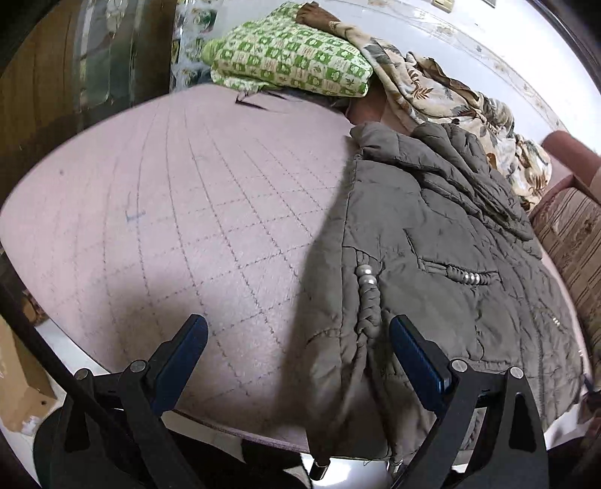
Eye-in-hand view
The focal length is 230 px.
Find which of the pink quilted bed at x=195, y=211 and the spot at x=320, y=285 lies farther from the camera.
The pink quilted bed at x=195, y=211
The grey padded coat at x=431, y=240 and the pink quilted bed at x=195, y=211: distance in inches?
8.8 inches
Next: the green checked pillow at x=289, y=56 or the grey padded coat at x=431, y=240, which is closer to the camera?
The grey padded coat
